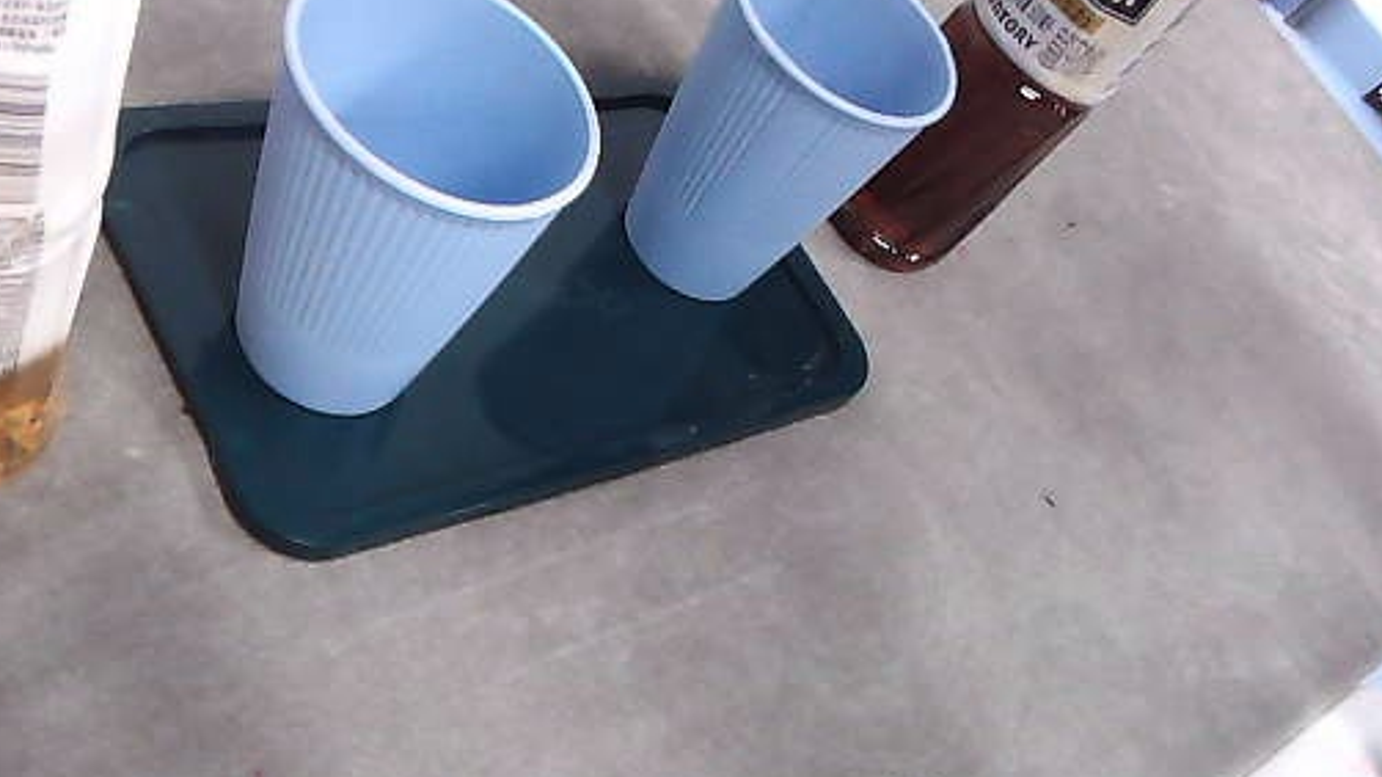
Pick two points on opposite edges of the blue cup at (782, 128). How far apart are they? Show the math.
Actual size ≈ 7.0 cm
Endpoints: (684, 83), (875, 170)
Size in pixels = √((875 − 684)² + (170 − 83)²) = 210 px
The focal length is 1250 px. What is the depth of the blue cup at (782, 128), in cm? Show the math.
Distance = focal length × actual size / size in pixels = 1250 × 7.0 / 210 = 41.7 cm
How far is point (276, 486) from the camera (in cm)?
36.0
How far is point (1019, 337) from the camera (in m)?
0.564
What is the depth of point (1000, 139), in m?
0.485
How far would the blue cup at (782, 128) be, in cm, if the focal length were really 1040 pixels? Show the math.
Distance = focal length × actual size / size in pixels = 1040 × 7.0 / 210 = 34.7 cm
